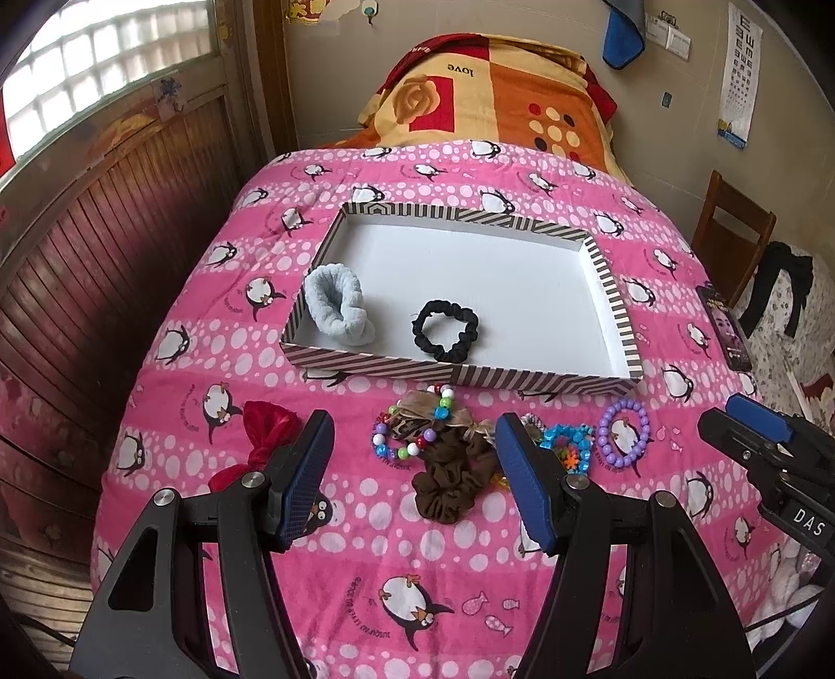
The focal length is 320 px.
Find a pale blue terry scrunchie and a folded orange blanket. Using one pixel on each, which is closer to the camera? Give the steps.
Pale blue terry scrunchie: pixel (339, 308), depth ≈ 29.4 cm
Folded orange blanket: pixel (496, 99), depth ≈ 50.1 cm
Comparison: 29.4 < 50.1
Closer: pale blue terry scrunchie
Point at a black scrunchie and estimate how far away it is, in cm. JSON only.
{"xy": [446, 331], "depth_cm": 31.1}
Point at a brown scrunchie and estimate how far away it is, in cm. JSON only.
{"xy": [451, 480], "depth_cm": 21.4}
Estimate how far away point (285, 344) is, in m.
0.256
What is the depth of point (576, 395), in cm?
27.6
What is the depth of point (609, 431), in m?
0.253
